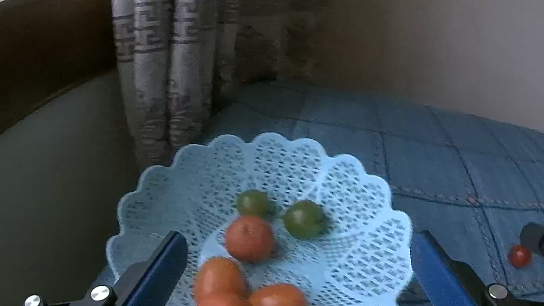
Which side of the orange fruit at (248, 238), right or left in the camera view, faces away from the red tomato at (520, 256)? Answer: left
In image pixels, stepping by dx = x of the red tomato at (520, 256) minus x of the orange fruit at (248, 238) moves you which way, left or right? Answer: right
